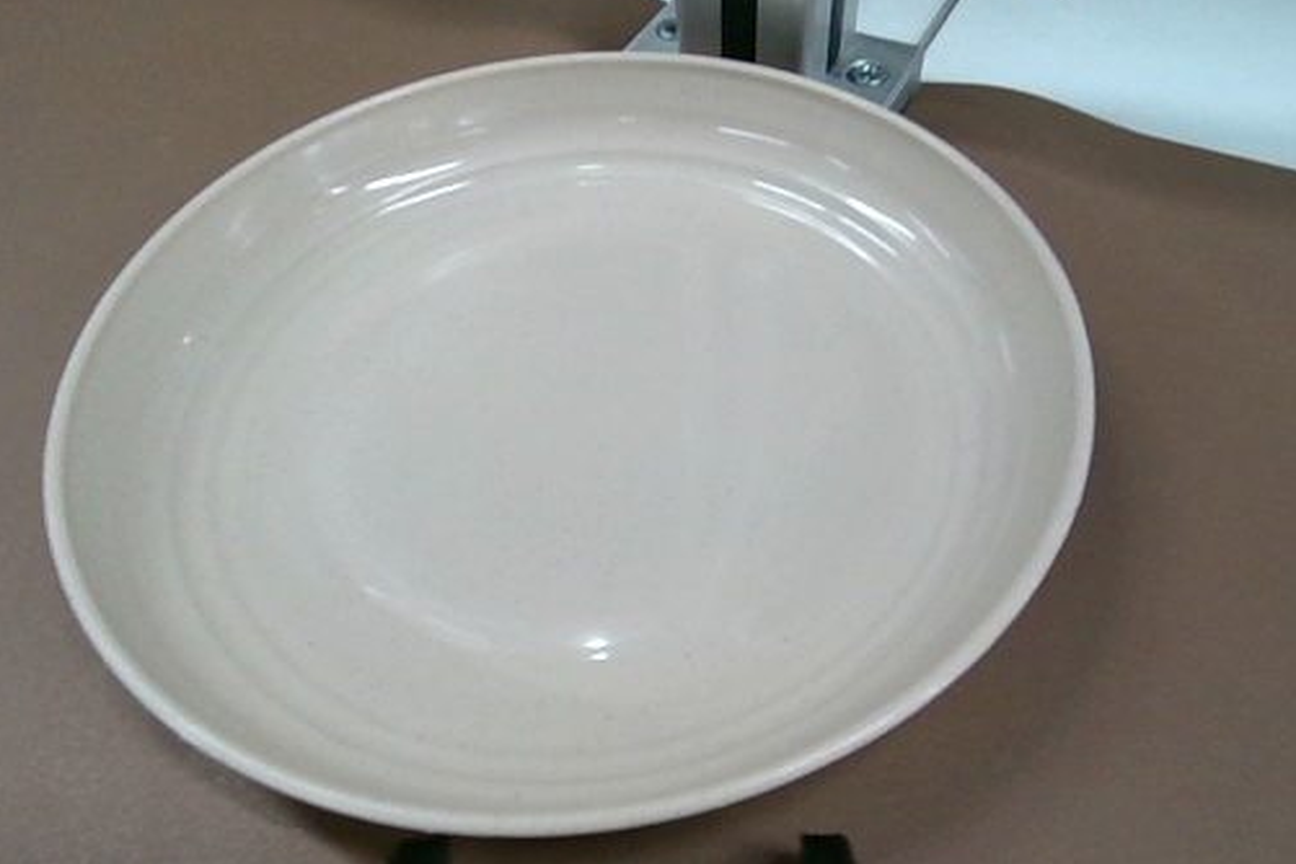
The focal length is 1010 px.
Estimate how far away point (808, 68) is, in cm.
26.2
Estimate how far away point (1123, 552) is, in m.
0.20
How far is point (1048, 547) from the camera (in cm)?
16.3
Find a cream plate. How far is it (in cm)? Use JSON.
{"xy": [580, 433], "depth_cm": 21.3}
